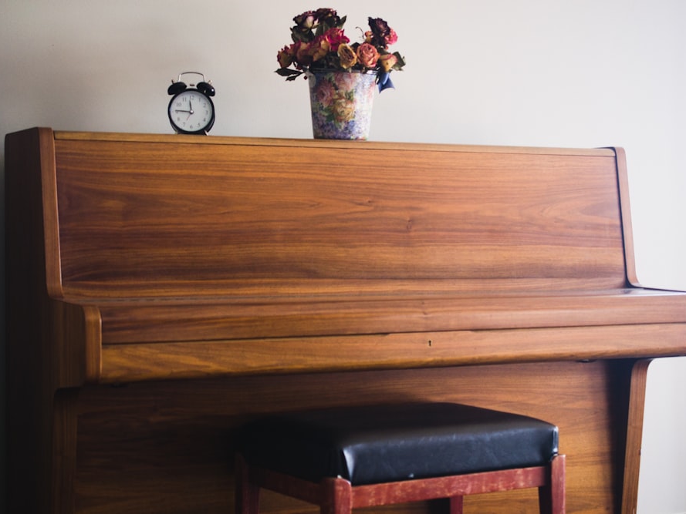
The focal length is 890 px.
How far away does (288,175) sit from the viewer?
1.93 metres

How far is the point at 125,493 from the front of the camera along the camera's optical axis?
6.35 feet

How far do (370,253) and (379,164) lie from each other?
0.21m

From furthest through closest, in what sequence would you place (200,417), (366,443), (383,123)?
1. (383,123)
2. (200,417)
3. (366,443)

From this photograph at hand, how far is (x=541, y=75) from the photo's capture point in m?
2.63

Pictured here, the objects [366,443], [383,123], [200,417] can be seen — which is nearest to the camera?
[366,443]

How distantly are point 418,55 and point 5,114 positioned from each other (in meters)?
1.10

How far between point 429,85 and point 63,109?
99cm

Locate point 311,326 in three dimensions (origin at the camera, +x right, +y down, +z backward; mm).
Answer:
(-60, 131, -1686)

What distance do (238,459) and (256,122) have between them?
91cm

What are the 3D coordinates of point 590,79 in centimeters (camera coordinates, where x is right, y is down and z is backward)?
(75, -53, -268)

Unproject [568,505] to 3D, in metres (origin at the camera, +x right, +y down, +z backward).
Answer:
(0.59, 0.65, -2.31)

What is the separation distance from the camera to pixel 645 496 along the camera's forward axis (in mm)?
2763

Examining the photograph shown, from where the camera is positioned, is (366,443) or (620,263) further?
(620,263)

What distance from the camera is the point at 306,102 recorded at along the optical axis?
2.38m

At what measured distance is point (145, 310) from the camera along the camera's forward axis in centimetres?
158

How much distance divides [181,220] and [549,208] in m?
0.89

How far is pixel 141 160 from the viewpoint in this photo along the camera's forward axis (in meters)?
1.83

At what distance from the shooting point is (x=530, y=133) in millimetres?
2621

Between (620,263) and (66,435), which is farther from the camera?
(620,263)

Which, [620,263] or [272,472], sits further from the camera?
[620,263]

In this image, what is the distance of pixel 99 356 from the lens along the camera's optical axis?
5.02ft

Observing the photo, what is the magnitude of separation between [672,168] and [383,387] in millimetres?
1263
